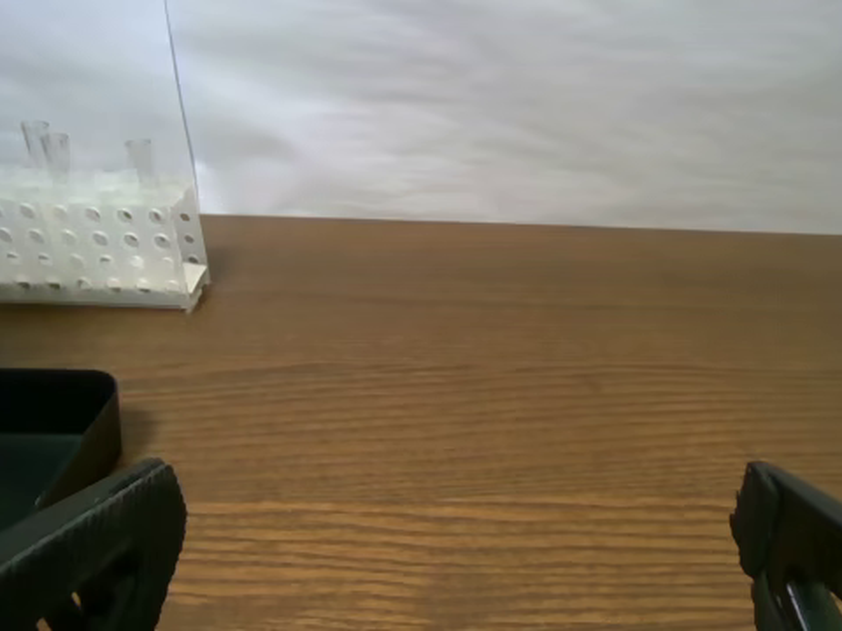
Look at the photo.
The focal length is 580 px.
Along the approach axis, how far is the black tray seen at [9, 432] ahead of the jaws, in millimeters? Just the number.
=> 182
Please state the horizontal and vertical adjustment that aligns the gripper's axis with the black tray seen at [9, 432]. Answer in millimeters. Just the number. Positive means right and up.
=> [-263, -139]
